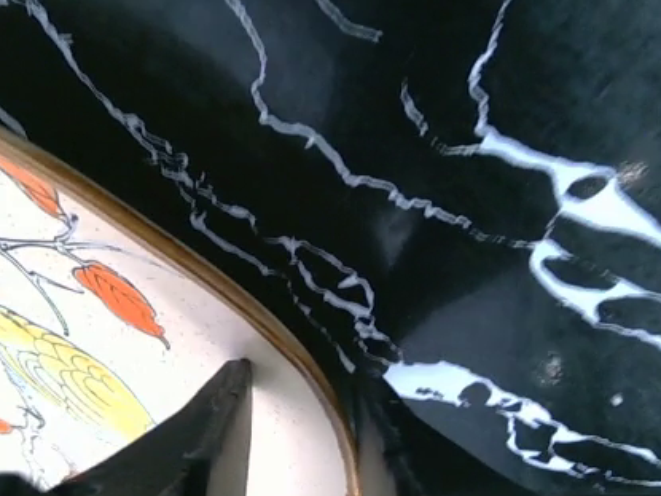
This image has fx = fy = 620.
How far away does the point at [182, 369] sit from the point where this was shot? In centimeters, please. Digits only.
15.7
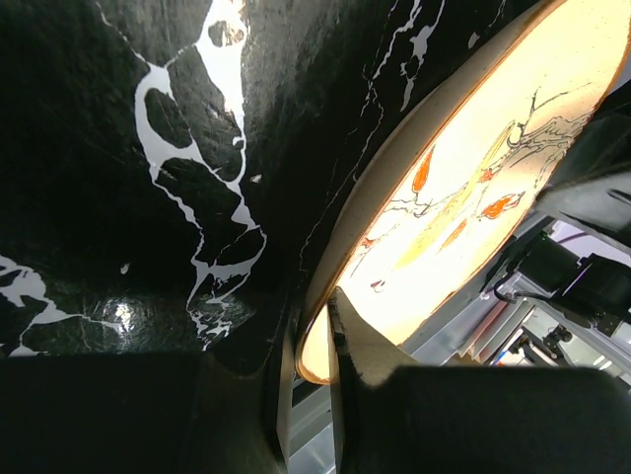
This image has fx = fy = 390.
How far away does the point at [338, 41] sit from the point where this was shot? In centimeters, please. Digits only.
9.2
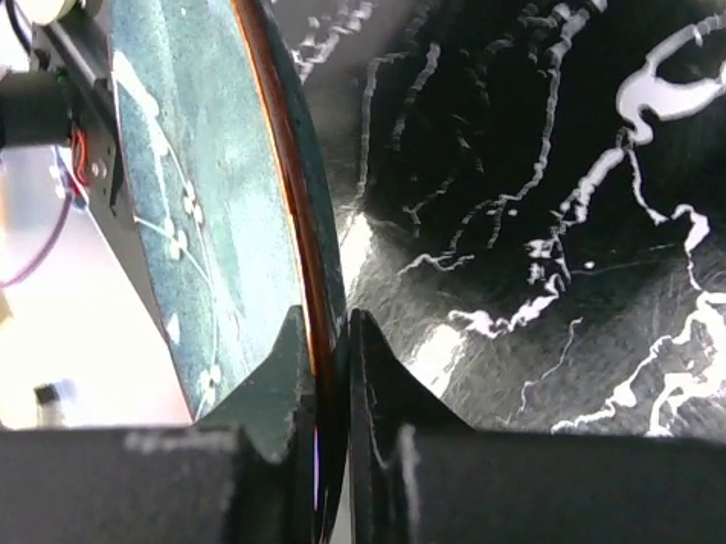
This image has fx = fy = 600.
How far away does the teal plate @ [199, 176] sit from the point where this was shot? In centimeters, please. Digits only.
20.3
